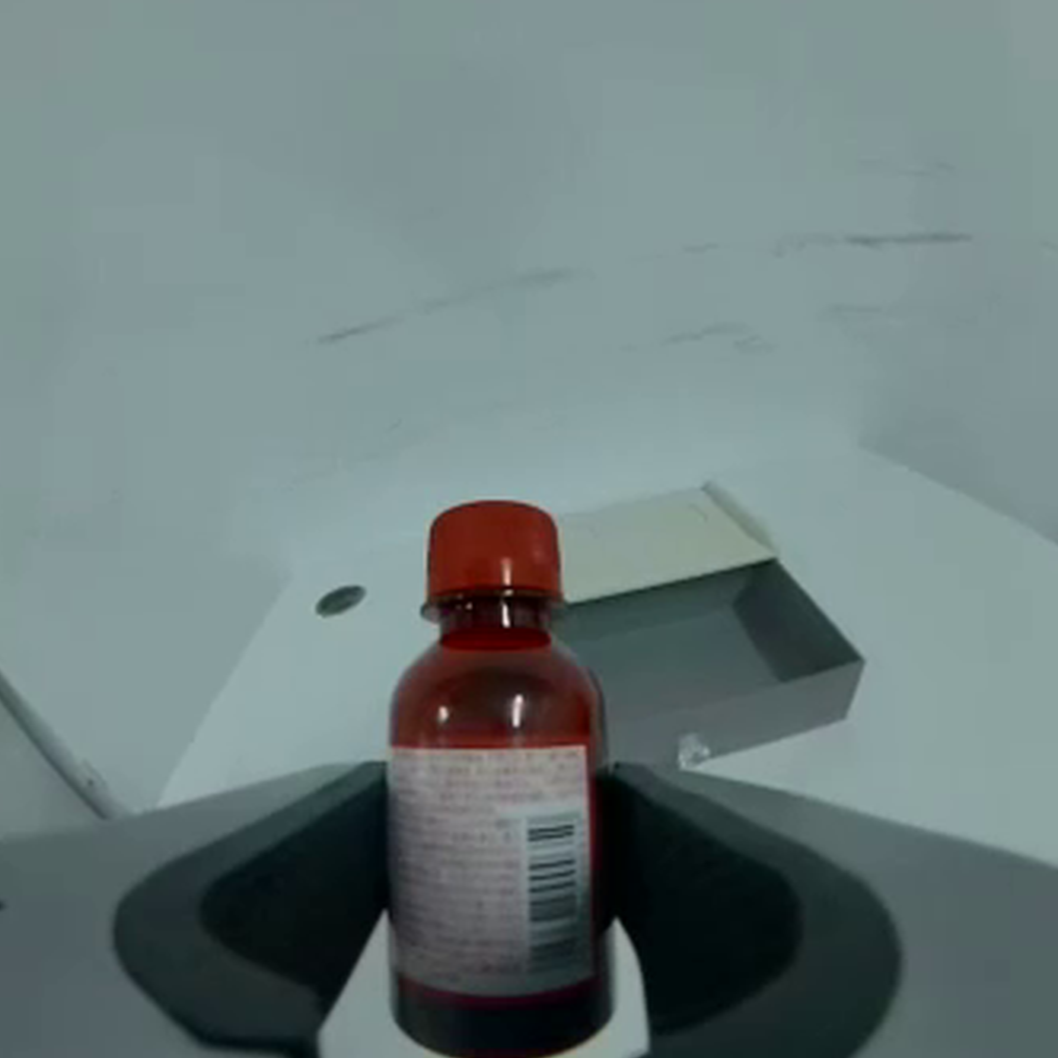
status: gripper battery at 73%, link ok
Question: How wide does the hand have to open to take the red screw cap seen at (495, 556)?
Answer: Approximately 0.7in.

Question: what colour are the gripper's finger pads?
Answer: dark grey or black

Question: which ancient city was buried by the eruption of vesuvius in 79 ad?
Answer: pompeii

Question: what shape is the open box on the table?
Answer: The open box is rectangular.

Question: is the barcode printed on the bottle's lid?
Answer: no, it's on the label

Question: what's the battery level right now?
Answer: The gripper battery is at 73%.

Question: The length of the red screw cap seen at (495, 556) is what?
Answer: 1.0in, roughly.

